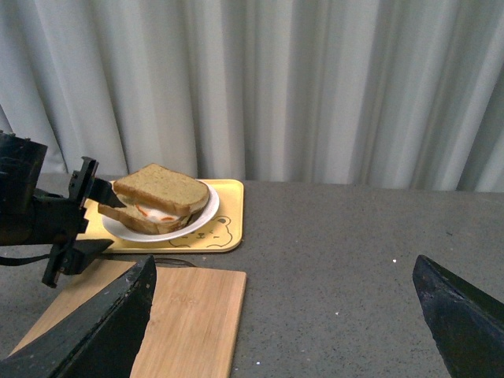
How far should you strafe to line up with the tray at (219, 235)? 6.6 cm to the left
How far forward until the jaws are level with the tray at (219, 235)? 35.5 cm
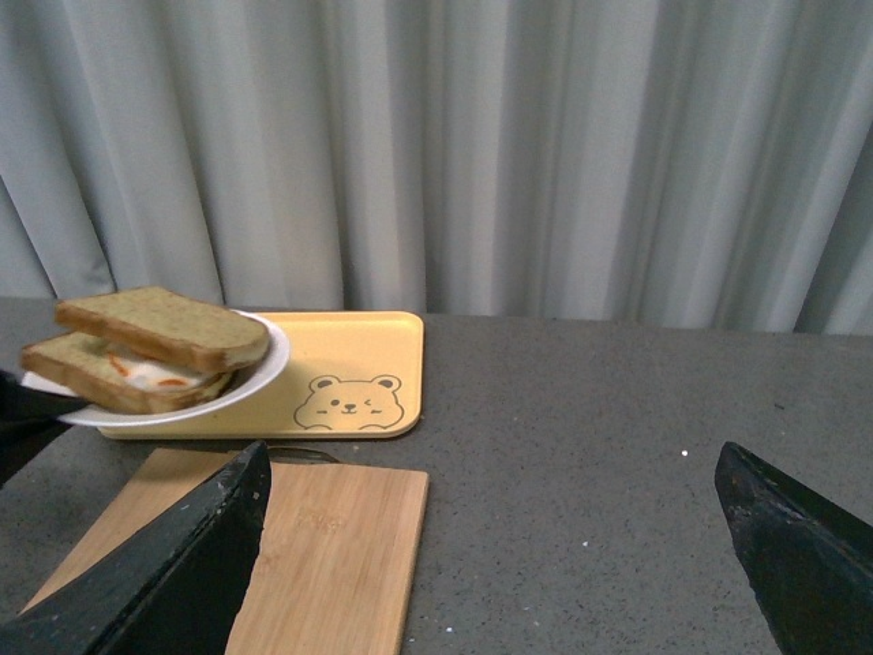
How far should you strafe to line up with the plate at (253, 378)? 16.0 cm to the left
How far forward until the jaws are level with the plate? 29.0 cm
